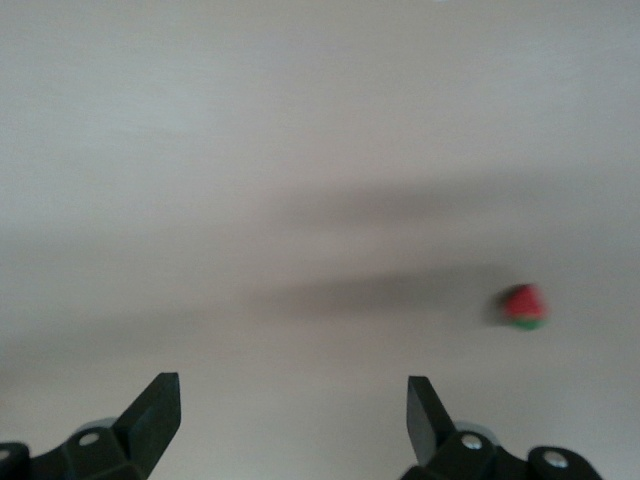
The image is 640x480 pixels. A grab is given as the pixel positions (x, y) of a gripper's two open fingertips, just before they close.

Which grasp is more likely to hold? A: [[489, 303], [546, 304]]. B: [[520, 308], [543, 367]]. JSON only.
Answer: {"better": "A", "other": "finger_hits_object"}

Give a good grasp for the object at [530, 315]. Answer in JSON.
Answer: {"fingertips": [[503, 275], [530, 336]]}

